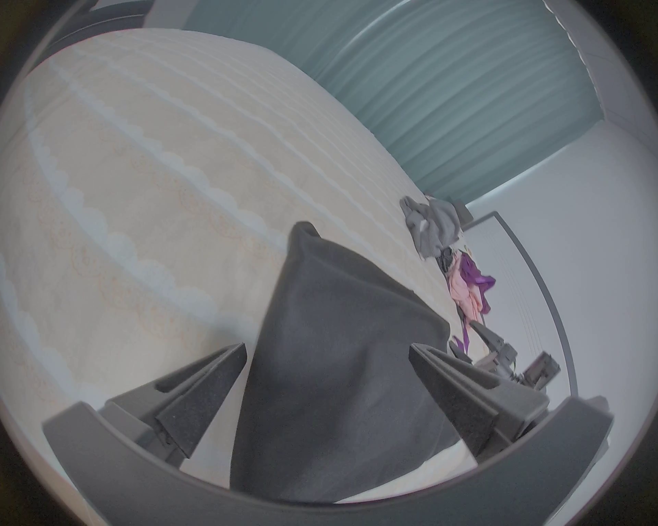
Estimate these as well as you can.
3D dist the point at 276,229 to the point at 210,127 (centimeters) = 14
farther from camera (the point at 215,163 vs the point at 413,286) = point at 413,286
depth at the point at 239,200 (centimeters) = 13
the point at 239,200 ↔ the point at 215,163 distance (centimeters) = 4
